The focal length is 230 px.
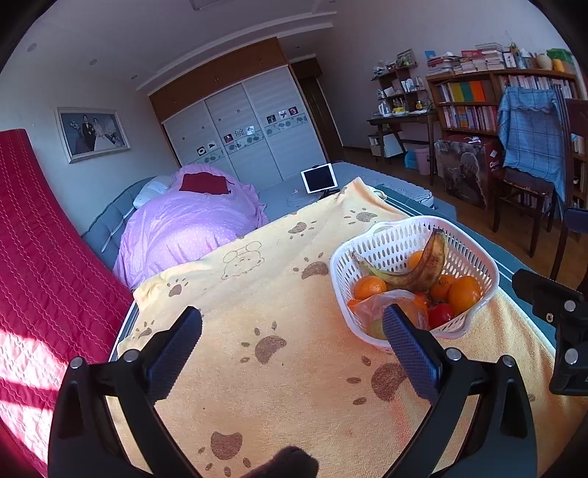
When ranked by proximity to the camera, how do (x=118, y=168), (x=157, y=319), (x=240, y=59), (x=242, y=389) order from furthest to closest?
(x=240, y=59)
(x=118, y=168)
(x=157, y=319)
(x=242, y=389)

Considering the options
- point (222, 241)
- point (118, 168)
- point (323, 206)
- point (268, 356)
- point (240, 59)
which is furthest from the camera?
point (240, 59)

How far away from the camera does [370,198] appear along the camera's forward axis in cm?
48.6

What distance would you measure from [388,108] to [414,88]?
17.48 inches

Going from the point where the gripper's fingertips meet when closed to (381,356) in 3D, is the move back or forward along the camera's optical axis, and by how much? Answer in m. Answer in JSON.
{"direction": "forward", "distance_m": 0.077}

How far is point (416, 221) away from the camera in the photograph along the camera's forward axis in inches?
10.55

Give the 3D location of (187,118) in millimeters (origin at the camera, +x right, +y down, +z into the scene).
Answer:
(-1746, -2091, 3106)

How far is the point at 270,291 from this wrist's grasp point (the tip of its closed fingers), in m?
0.237

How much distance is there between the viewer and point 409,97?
2.041 meters

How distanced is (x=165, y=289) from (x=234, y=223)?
0.748 metres

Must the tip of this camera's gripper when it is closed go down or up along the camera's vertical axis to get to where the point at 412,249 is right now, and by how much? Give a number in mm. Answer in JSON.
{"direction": "up", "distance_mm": 26}

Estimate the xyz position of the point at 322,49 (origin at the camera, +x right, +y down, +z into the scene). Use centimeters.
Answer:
(64.5, -401.6, 339.3)

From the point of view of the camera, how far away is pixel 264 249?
0.491m

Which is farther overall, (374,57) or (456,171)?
(374,57)

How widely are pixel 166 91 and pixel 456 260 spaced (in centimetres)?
434.7

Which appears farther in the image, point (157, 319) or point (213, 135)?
point (213, 135)

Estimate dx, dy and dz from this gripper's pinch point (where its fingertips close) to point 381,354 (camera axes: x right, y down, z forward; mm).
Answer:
(97, 85, 79)

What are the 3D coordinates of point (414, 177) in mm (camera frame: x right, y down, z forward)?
(1451, -776, 2325)

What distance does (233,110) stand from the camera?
318.4 cm

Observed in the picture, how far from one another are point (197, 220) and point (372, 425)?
1124 millimetres

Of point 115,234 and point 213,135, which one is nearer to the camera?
point 115,234

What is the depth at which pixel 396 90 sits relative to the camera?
2.274 m

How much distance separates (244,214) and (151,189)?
1.052 meters

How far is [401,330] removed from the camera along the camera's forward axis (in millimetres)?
86

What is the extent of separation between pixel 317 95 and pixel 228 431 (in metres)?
5.943

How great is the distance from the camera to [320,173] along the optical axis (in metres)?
1.488

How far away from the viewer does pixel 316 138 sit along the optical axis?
11.692 feet
